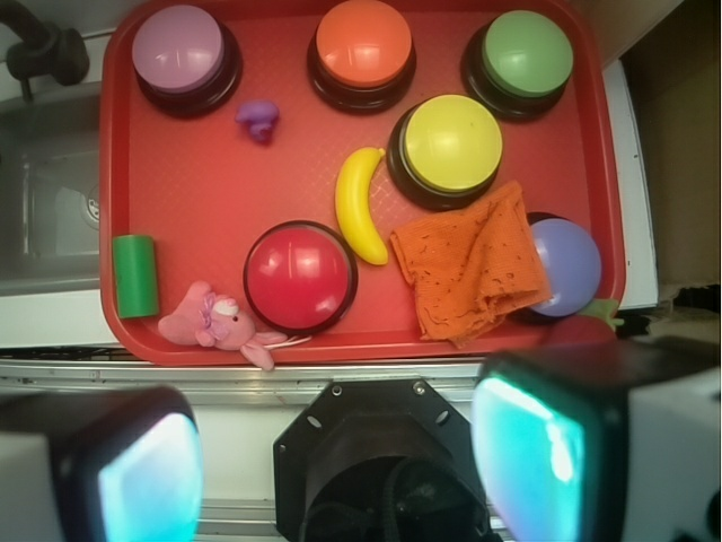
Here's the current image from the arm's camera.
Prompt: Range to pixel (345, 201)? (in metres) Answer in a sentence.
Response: Looking through the camera, pixel (345, 201) is about 0.275 metres away.

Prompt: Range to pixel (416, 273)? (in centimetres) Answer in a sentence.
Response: The camera sees pixel (416, 273) at a depth of 27.8 centimetres.

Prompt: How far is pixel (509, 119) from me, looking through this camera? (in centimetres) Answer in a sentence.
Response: Measured from the camera, pixel (509, 119) is 29.6 centimetres away.

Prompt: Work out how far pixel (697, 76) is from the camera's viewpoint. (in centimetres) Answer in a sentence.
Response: The range from the camera to pixel (697, 76) is 25.0 centimetres.

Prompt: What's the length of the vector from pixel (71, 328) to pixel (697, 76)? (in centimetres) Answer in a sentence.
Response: Going straight from pixel (71, 328) to pixel (697, 76) covers 53.3 centimetres.

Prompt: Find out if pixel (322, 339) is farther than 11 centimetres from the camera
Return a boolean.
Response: True

